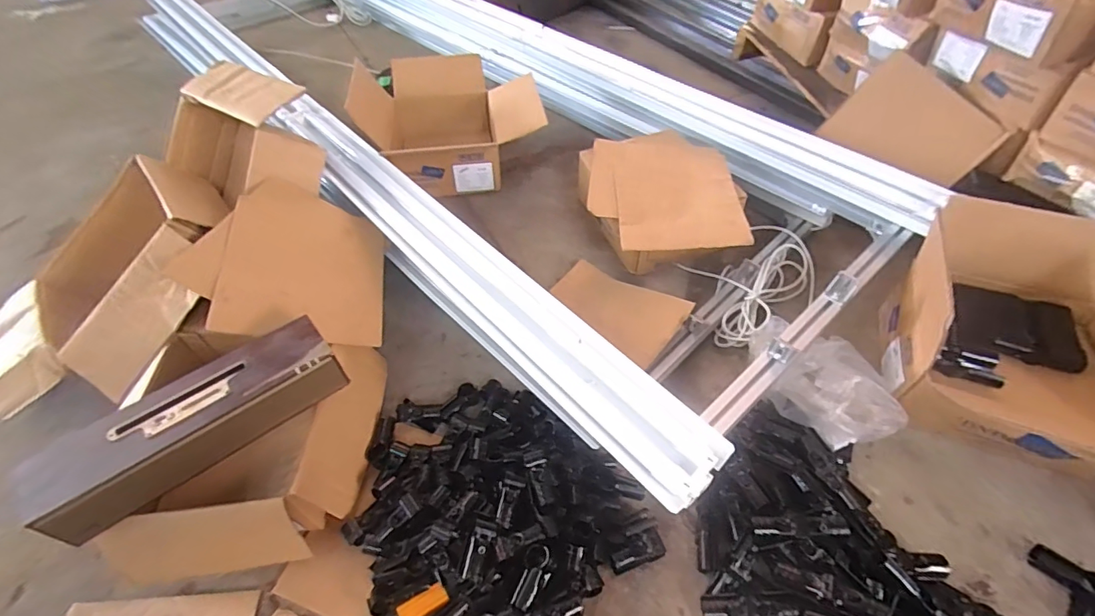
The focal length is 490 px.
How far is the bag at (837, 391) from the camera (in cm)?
83.9
